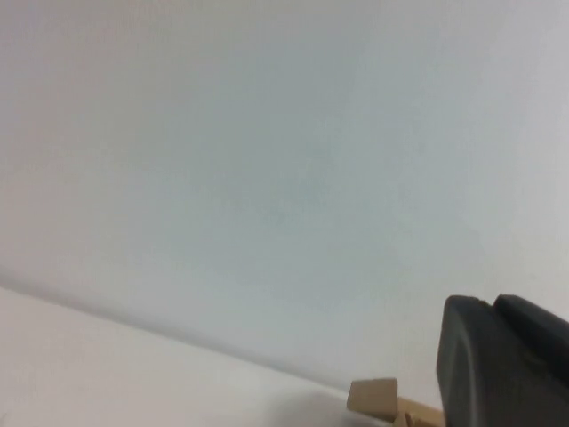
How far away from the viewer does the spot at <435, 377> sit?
86 cm.

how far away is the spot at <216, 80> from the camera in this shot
68 cm.

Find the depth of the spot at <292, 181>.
73 cm.

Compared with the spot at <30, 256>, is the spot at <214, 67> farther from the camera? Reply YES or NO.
NO.

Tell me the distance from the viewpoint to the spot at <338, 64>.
67 cm.

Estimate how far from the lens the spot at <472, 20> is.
66 cm.

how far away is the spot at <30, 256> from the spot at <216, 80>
37 cm.

